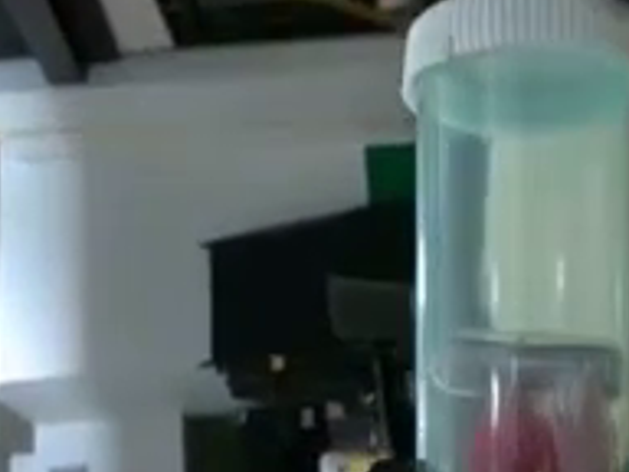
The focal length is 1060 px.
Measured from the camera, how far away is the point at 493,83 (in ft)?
0.322

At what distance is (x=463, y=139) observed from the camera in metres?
0.100

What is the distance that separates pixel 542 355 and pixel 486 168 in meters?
0.018

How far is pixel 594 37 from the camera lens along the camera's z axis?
9.4 centimetres

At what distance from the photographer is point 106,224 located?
13.014 feet

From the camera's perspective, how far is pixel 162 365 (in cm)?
393.6

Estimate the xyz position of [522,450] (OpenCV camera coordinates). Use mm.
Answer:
(19, 19, 93)

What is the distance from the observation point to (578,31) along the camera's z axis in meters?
0.094

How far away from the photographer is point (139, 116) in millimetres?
3896

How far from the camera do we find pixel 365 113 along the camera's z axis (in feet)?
12.564

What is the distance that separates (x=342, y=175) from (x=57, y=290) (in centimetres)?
112.0

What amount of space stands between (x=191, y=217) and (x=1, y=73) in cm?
83.2

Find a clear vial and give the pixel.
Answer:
(532, 316)

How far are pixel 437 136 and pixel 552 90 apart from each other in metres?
0.011

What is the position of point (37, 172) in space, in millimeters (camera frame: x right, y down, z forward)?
(-992, -223, 3970)
